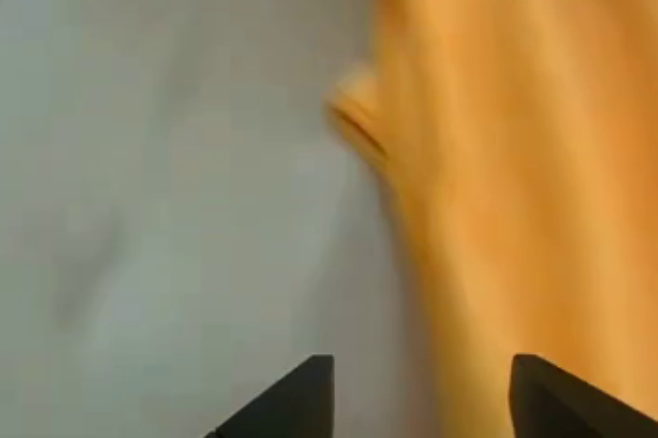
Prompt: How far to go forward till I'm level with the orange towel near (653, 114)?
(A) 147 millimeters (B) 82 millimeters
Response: B

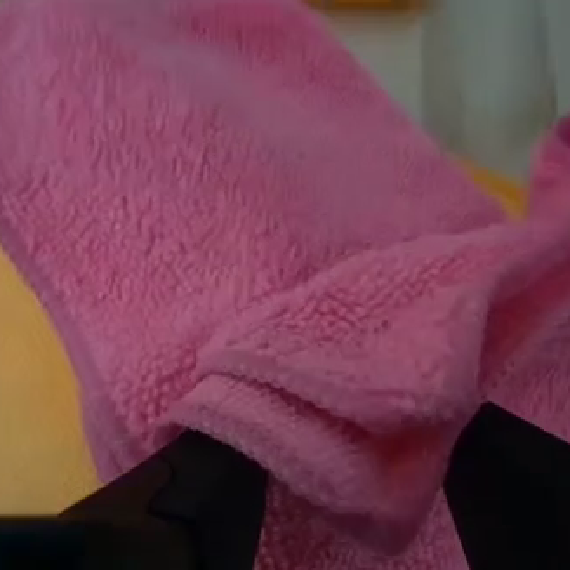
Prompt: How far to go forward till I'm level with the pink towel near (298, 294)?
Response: 9 millimeters

